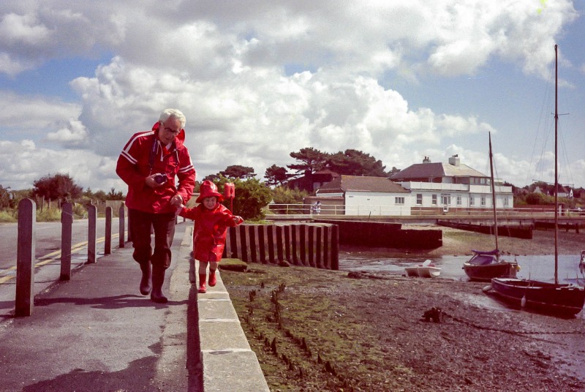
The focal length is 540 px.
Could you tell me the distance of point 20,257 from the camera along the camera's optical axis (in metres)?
5.07

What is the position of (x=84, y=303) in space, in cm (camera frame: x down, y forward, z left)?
(118, 595, 229)

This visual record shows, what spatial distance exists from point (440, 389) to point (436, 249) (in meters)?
37.8

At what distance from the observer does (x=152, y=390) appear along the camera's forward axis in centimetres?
336

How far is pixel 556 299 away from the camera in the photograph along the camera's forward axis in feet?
54.9

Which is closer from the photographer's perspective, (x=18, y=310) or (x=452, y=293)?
(x=18, y=310)

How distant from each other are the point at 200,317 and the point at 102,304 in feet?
5.39

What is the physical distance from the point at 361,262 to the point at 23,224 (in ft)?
88.5

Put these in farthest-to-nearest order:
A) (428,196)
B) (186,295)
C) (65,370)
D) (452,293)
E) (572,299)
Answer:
(428,196), (572,299), (452,293), (186,295), (65,370)

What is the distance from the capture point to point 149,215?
19.0 feet

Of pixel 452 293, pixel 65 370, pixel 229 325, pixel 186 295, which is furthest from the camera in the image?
pixel 452 293

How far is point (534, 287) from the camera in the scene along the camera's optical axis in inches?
686

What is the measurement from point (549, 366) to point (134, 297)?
5.43m

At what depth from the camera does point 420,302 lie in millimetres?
9711

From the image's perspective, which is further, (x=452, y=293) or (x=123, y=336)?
(x=452, y=293)

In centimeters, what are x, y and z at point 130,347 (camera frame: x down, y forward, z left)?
(119, 426, 127)

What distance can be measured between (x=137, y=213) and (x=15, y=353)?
6.76 ft

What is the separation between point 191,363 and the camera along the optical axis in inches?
155

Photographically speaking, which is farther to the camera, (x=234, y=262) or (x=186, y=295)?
(x=234, y=262)

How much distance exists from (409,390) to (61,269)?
5301 mm

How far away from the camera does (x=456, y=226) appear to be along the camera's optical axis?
57.6m

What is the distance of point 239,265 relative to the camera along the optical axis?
410 inches

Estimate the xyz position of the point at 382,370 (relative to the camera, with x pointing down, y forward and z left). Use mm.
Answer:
(1480, 4594, -767)
